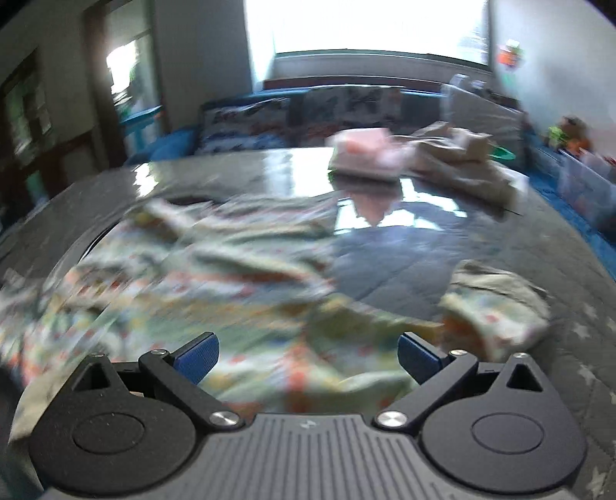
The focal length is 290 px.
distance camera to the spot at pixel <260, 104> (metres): 1.64
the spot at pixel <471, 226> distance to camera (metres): 0.30
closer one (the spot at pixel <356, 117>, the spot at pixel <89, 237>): spot at pixel <89, 237>
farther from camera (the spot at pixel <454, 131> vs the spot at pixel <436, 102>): spot at pixel <436, 102>
